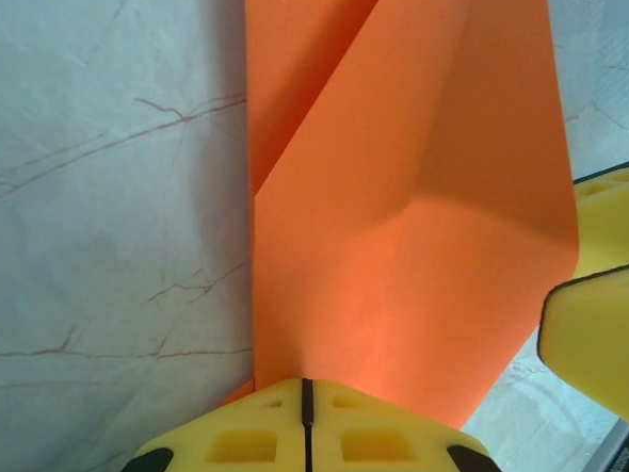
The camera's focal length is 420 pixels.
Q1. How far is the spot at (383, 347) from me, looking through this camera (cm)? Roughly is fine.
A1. About 10 cm.

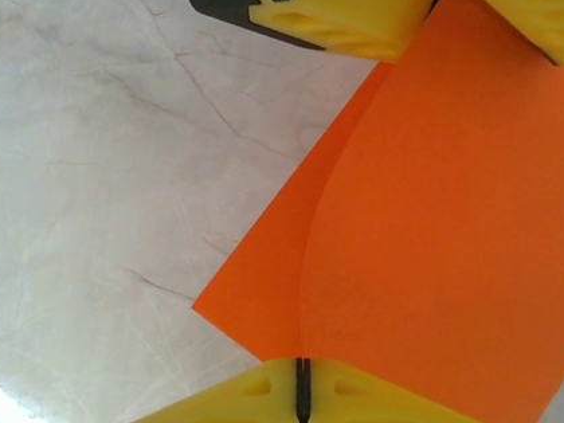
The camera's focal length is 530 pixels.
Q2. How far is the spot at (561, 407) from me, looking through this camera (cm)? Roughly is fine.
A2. About 15 cm.

